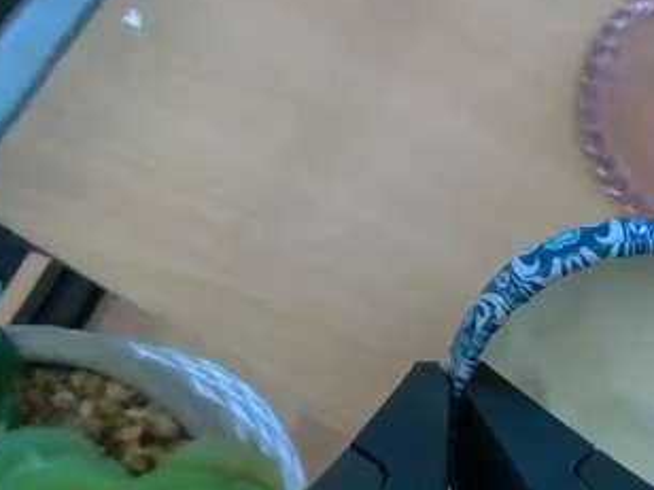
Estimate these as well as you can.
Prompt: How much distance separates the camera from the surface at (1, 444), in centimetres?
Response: The surface at (1, 444) sits about 14.5cm away.

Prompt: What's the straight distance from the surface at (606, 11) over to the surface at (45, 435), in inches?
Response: Approximately 6.4in.

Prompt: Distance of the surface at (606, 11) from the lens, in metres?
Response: Somewhere near 0.165m.

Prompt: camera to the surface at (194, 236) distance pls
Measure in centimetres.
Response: 15.7cm, roughly.

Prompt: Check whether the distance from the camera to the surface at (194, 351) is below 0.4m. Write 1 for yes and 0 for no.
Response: 1

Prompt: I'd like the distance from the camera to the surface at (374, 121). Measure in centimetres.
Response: It's 16.1cm away.

